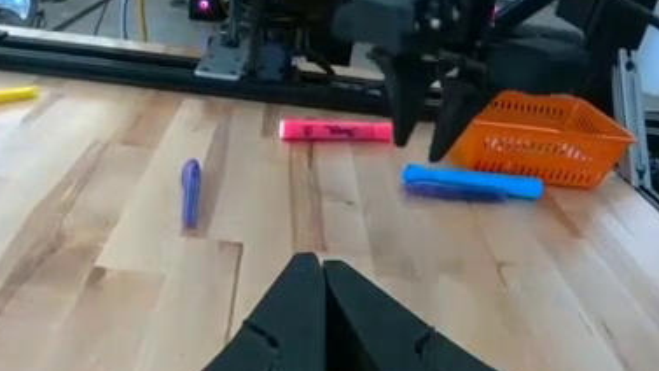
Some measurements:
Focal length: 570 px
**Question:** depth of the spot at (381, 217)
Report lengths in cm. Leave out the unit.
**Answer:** 42.9

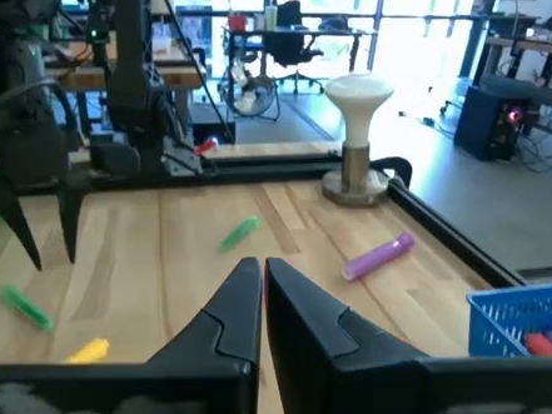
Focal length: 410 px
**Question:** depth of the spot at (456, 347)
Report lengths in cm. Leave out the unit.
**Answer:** 38.1

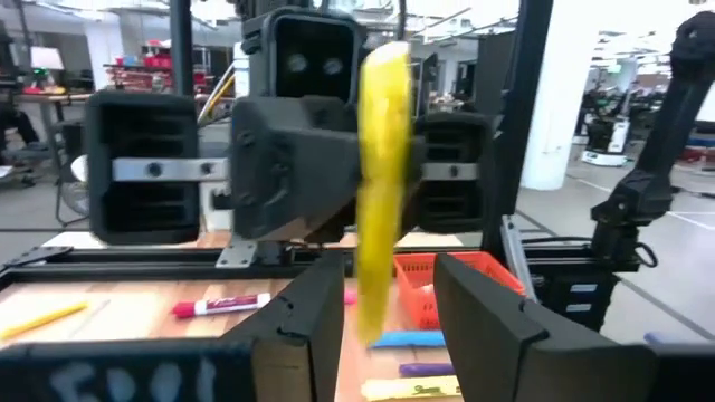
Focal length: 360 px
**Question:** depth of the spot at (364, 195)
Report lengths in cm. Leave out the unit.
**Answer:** 9.5

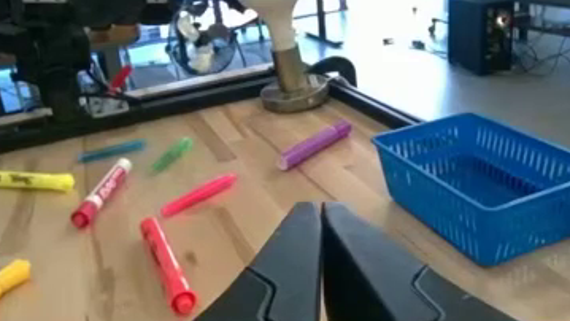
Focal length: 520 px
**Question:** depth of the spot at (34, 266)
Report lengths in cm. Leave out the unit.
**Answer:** 43.2

